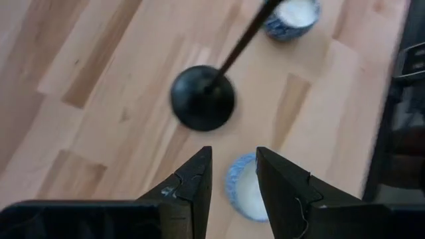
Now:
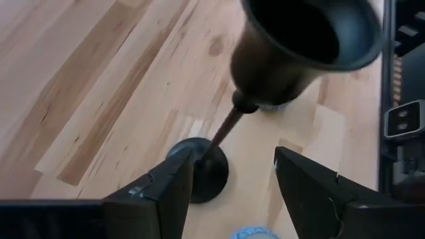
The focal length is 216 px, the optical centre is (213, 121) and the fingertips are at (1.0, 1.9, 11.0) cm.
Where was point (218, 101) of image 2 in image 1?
[228, 27]
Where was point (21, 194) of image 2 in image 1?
[27, 114]
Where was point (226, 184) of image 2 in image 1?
[232, 114]
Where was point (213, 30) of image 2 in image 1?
out of view
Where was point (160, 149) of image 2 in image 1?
[166, 76]
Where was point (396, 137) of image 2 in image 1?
[408, 77]
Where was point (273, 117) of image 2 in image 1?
[284, 50]
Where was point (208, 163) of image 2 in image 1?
[216, 90]
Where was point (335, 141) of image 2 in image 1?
[345, 79]
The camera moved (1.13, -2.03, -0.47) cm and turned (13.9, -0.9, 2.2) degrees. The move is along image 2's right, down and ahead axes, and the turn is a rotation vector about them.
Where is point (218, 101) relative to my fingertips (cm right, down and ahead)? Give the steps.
Same point in image 1: (228, 27)
Lens distortion: small
Without the rotation = (228, 27) rotated by (-13.9, 0.9, -2.2) degrees = (228, 84)
Parallax in y = 84 - 101 = -17 px
Pixels from centre = 84 - 121 = -37 px
Depth = (focal length * move down - pixels from centre * move ahead) / parallax = (216 * (-2.03) - (-37) * (-0.47)) / (-17) = (-438.48 - 17.39) / (-17) = -455.87 / (-17) = 26.8 cm
Right of the camera = (x - centre x) * depth / focal length = (218 - 213) * 26.8 / 216 = 0.6 cm
Down from the camera = (y - centre y) * depth / focal length = (101 - 121) * 26.8 / 216 = -2.5 cm
Offset = (right, down, depth) - fingertips = (0.6, -2.5, 26.8) - (1.0, 1.9, 11.0) = (-0.4, -4.4, 15.8) cm
Between the fingers? no
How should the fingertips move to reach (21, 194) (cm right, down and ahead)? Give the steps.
Same point in image 1: (27, 114)
Lens distortion: small, but the point shifts too little to triangulate reliably
Depth: about 20.0 cm
Right of the camera: about -18.1 cm
Down from the camera: about 6.9 cm
Offset = (right, down, depth) - fingertips = (-18.1, 6.9, 20.0) - (1.0, 1.9, 11.0) = (-19.1, 5.0, 9.0) cm
Between the fingers? no
